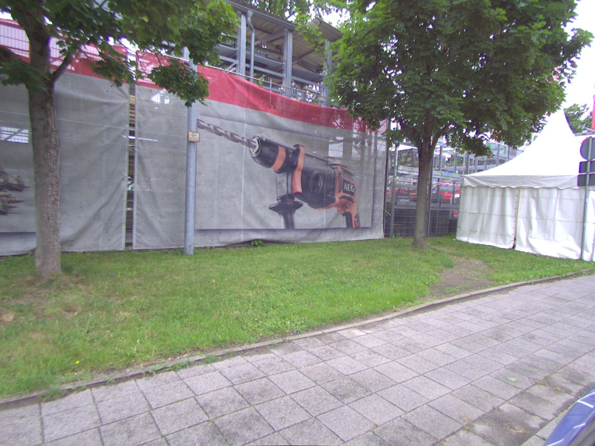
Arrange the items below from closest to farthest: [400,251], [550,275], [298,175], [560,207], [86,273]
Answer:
[86,273] → [550,275] → [400,251] → [298,175] → [560,207]

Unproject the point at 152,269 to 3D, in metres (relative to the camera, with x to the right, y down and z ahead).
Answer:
(-2.39, 0.73, 6.07)

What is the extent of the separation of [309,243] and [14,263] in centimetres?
637

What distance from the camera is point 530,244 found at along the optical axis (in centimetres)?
1139

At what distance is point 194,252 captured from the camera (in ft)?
26.0

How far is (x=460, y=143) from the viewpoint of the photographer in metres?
11.4

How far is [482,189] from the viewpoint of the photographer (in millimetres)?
12658

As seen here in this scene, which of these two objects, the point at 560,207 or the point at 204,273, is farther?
the point at 560,207

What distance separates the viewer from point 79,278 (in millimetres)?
5087

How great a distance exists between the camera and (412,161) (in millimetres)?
13946

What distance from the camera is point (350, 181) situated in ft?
37.0

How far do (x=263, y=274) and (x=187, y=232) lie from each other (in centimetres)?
238

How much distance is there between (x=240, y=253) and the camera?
26.8 feet

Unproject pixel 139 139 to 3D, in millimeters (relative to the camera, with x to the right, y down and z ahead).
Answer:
(-3283, -1681, 7609)

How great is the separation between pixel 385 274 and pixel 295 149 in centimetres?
466

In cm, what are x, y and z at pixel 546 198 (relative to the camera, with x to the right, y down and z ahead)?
(739, -71, 1108)

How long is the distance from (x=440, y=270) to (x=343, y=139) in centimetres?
502

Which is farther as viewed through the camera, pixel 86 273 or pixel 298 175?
pixel 298 175

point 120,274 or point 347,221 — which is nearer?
point 120,274

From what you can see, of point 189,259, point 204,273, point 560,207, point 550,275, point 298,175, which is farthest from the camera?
point 560,207

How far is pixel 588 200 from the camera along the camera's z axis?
1015cm

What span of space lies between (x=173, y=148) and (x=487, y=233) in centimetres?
1031

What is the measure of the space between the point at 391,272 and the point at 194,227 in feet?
14.8
